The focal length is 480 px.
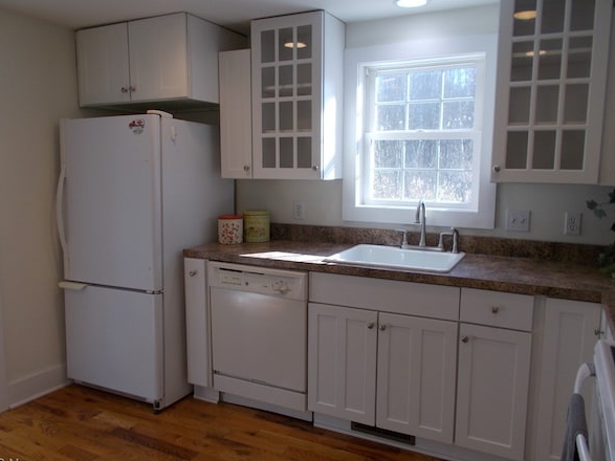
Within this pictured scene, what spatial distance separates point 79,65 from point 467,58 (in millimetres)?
2328

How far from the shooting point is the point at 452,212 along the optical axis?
266 cm

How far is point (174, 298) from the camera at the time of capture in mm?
2761

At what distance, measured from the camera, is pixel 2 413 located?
267cm

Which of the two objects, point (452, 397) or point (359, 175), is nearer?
point (452, 397)

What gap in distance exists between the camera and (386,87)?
2853mm

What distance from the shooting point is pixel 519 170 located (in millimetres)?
2257

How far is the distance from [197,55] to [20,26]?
0.99 m

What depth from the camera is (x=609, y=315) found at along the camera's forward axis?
5.29 ft

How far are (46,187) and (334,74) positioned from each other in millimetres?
1828

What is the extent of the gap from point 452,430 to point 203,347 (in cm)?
139

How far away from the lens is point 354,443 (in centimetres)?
242

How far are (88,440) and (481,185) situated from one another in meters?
2.41

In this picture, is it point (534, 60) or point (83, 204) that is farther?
point (83, 204)

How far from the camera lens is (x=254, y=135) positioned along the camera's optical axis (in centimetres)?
282

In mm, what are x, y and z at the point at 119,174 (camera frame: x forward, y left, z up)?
(2648, 1029, 308)

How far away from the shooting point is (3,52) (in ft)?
8.57

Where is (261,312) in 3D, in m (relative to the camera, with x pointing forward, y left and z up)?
(2.57, 0.25, -0.44)

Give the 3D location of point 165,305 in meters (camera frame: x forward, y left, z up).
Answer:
(2.70, 0.80, -0.42)

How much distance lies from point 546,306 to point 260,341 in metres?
1.41

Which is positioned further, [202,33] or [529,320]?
[202,33]
